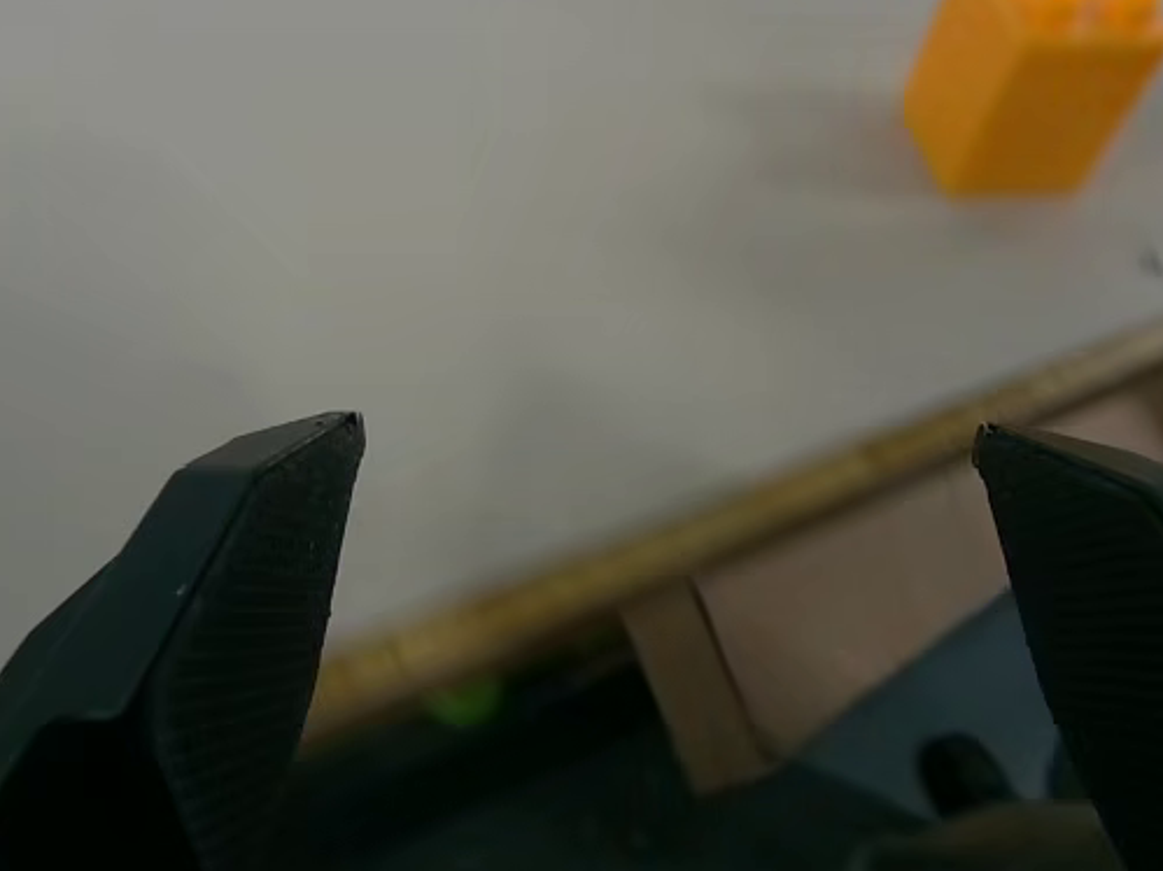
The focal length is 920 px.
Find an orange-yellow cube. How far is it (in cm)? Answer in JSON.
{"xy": [1049, 40], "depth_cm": 15.3}
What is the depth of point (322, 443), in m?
0.09
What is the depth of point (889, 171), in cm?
17.7
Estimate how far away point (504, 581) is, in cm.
12.6
